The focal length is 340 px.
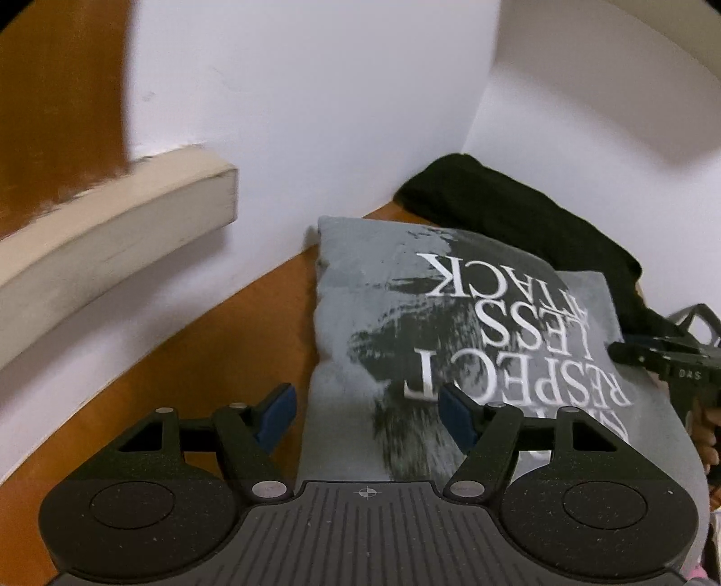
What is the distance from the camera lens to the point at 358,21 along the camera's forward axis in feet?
0.495

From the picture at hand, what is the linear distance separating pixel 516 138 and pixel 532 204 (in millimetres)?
164

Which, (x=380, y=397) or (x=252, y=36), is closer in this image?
(x=252, y=36)

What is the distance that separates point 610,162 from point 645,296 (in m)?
0.291

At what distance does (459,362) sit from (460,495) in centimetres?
14.8

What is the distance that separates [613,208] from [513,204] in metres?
0.264

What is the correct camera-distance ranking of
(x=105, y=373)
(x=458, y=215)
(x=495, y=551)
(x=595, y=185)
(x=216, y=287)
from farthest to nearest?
(x=595, y=185) → (x=458, y=215) → (x=216, y=287) → (x=105, y=373) → (x=495, y=551)

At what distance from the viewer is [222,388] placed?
17.9 centimetres

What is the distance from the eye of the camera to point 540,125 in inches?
19.06

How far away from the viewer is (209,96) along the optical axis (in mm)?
110

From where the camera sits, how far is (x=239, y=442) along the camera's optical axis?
0.079m

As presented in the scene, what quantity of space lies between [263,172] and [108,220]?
0.110 metres

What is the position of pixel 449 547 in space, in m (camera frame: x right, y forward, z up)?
(0.014, 0.047, -0.042)

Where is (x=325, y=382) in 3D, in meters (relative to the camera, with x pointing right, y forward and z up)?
(-0.025, 0.185, -0.042)

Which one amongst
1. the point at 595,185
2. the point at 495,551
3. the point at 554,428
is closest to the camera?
the point at 495,551

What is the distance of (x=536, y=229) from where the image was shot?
0.400 meters

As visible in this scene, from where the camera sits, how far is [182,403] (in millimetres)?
165

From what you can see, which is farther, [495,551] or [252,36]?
[252,36]

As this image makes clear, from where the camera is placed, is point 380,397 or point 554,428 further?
point 380,397

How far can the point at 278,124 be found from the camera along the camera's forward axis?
0.160 m

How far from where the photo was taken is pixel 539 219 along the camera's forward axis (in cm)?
42.6

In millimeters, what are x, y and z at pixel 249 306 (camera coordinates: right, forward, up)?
(-83, 224, 1)

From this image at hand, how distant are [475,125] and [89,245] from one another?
0.624 metres
